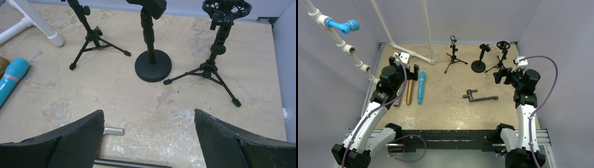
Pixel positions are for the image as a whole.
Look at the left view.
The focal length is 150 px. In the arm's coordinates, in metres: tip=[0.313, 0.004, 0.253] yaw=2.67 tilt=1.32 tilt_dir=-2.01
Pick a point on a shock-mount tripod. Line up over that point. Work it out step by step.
Shock-mount tripod: pixel (213, 60)
Where the gripper would land: (160, 146)
Gap right in the picture ≈ 0.130 m
Gap up in the picture ≈ 0.170 m
Picture right, in the arm's axes = (cos(yaw), sin(yaw)) = (cos(2.67), sin(2.67)) = (-0.891, 0.454)
Picture up, in the arm's axes = (-sin(yaw), cos(yaw)) = (-0.454, -0.891)
Move = gap right × picture right + gap up × picture up = 0.130 × (-0.891, 0.454) + 0.170 × (-0.454, -0.891) = (-0.193, -0.092) m
New position = tip + move = (0.313, 0.004) + (-0.193, -0.092) = (0.120, -0.088) m
Length of the move = √((-0.193)² + (-0.092)²) = 0.214 m
Lined up to begin with (within 0.02 m)? 0.214 ≥ 0.02, so no
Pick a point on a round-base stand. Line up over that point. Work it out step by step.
Round-base stand: pixel (153, 63)
Where the gripper would land: (160, 146)
Gap right in the picture ≈ -0.012 m
Gap up in the picture ≈ 0.218 m
Picture right, in the arm's axes = (cos(yaw), sin(yaw)) = (cos(2.67), sin(2.67)) = (-0.891, 0.454)
Picture up, in the arm's axes = (-sin(yaw), cos(yaw)) = (-0.454, -0.891)
Move = gap right × picture right + gap up × picture up = -0.012 × (-0.891, 0.454) + 0.218 × (-0.454, -0.891) = (-0.088, -0.200) m
New position = tip + move = (0.313, 0.004) + (-0.088, -0.200) = (0.225, -0.196) m
Length of the move = √((-0.088)² + (-0.200)²) = 0.219 m
Lined up to begin with (within 0.02 m)? 0.219 ≥ 0.02, so no
